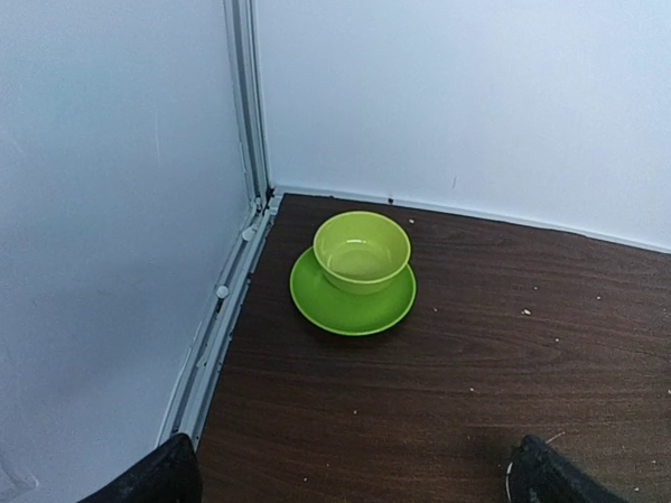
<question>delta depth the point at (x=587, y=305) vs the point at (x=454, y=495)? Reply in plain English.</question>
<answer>The point at (x=587, y=305) sits 154 mm further back.</answer>
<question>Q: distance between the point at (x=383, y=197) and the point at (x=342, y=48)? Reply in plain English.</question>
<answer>Just about 252 mm.</answer>
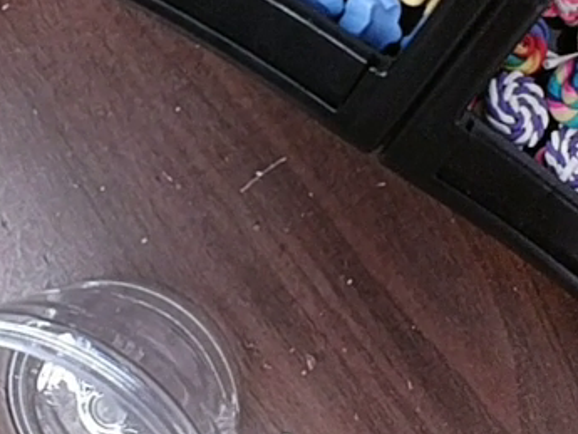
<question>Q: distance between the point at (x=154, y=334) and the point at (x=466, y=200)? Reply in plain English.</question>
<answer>Just about 107 mm.</answer>
